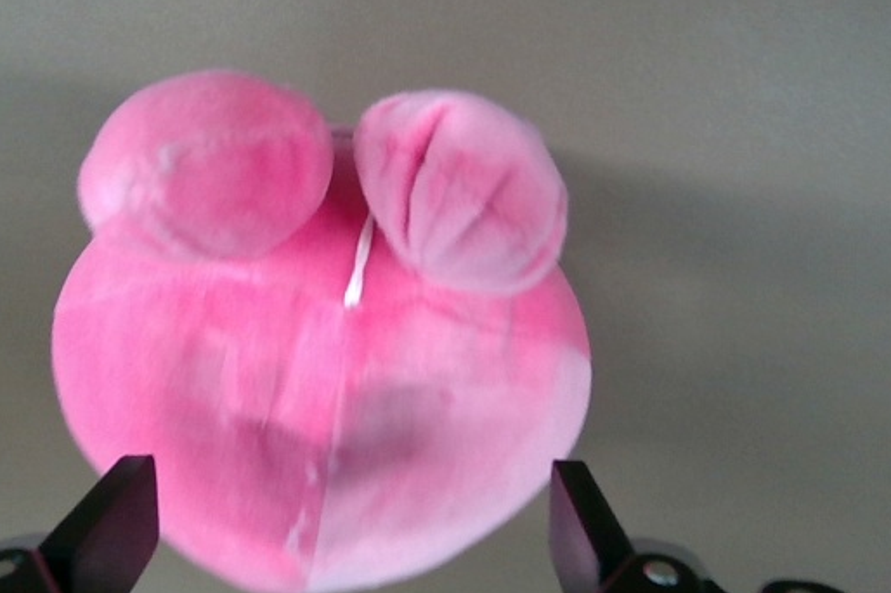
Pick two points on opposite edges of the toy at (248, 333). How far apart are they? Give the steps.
Physical size ≈ 16.8 cm
Endpoints: (56, 317), (588, 362)
Apparent size = √((588 − 56)² + (362 − 317)²) = 534 px
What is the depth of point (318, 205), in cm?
15.3
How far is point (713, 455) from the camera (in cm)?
32.6
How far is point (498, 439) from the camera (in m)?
0.194
